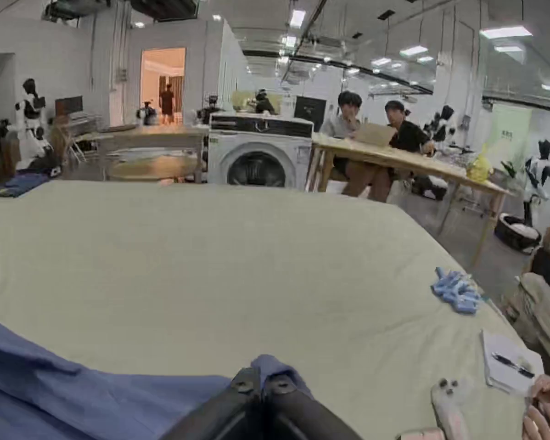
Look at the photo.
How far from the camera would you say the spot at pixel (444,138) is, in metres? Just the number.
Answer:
3.389
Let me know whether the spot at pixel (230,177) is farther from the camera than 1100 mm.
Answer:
yes
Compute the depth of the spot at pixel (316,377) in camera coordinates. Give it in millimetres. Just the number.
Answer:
315
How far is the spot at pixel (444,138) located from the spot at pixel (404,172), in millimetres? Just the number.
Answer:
2003
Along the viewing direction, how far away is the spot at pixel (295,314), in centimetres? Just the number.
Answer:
43.0
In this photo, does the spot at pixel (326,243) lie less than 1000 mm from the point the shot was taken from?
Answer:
yes
